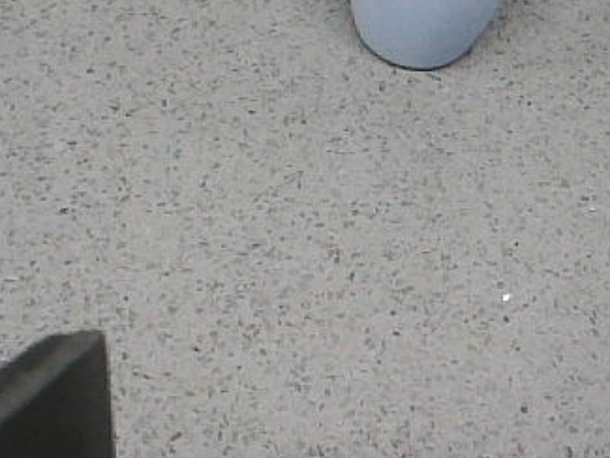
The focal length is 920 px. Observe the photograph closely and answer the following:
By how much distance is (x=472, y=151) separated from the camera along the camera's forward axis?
36.4 cm

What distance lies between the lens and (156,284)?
1.064 feet

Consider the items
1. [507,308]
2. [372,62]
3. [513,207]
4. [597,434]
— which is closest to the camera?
[597,434]

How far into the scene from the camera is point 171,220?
33.8 cm

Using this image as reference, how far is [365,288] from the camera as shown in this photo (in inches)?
12.93

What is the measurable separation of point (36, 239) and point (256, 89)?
0.335 feet

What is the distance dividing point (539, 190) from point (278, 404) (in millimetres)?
134

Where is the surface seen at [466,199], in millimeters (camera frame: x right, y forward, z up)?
(62, 351, 11)

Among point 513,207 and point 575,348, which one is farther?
point 513,207

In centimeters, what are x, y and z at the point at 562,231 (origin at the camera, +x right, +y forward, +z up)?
(9.9, 34.6, -0.1)

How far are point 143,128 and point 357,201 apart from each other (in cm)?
8.6

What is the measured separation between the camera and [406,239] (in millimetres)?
340

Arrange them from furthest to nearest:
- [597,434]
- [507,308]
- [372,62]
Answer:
[372,62] > [507,308] > [597,434]

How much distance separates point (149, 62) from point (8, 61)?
5.2 centimetres

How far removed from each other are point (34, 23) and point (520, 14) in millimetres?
208

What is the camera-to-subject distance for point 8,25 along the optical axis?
380 millimetres

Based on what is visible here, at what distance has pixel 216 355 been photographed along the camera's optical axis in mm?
312

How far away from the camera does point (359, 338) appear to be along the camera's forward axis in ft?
1.044

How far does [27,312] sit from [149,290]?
0.127 feet

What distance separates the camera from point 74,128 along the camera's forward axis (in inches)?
14.01

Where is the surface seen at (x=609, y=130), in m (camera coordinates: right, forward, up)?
(0.127, 0.375, 0.041)

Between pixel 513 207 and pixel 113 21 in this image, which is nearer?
pixel 513 207

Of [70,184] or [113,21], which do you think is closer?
[70,184]
